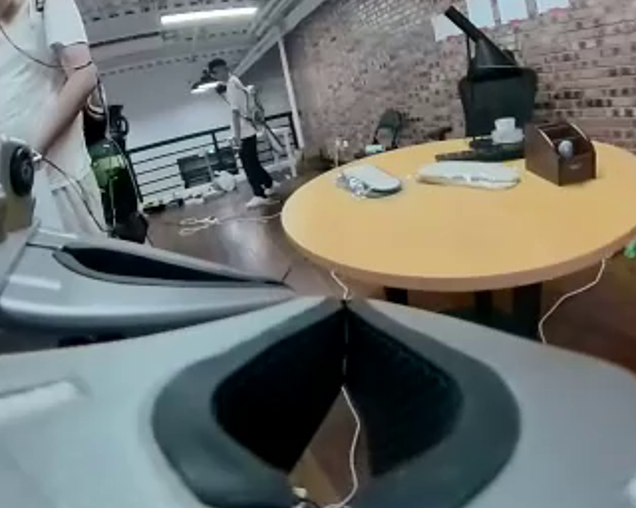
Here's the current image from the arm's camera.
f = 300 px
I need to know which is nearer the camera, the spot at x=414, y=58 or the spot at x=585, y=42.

The spot at x=585, y=42.

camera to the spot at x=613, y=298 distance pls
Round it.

1.0 m.

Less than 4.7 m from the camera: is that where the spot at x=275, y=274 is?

Yes.

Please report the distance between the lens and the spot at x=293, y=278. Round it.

2.0 m.

